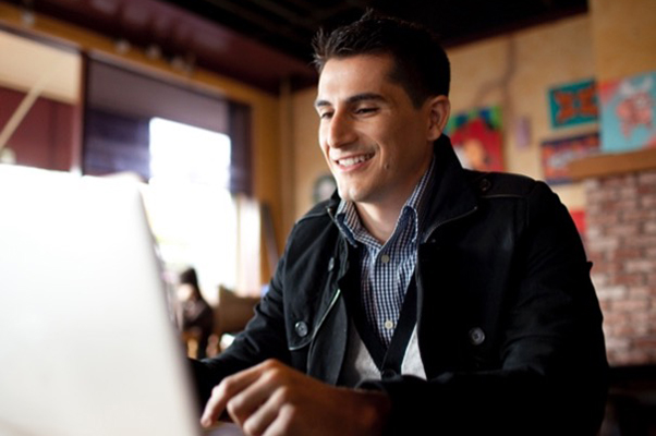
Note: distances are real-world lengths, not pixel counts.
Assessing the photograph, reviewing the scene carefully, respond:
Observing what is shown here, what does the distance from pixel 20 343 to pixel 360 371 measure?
80cm

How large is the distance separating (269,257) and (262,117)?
1631 millimetres

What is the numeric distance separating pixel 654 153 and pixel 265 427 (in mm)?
4168

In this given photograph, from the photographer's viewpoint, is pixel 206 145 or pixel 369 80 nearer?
pixel 369 80

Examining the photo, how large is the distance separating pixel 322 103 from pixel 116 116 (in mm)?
5136

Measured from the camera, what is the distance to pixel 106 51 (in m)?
5.87

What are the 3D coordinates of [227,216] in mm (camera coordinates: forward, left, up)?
(6910, 1094, 18)

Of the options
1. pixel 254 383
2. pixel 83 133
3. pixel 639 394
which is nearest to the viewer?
pixel 254 383

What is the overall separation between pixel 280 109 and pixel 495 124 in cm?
271

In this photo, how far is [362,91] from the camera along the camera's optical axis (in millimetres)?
1290

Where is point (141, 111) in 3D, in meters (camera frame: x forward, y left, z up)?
(6.25, 1.84, 1.04)

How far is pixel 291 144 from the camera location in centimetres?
752

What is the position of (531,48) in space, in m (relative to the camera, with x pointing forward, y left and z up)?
(5.83, -1.86, 1.55)

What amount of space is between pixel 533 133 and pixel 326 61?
189 inches

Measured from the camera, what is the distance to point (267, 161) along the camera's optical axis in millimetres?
7422

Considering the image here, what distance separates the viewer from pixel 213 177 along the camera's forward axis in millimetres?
6711

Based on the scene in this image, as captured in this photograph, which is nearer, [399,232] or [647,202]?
[399,232]

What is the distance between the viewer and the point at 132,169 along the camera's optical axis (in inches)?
236

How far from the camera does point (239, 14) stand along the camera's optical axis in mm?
6102

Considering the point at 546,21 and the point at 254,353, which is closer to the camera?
the point at 254,353

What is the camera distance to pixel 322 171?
716cm

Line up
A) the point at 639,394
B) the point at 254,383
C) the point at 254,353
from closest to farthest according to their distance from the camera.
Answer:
1. the point at 254,383
2. the point at 254,353
3. the point at 639,394

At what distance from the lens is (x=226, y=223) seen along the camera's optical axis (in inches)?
272
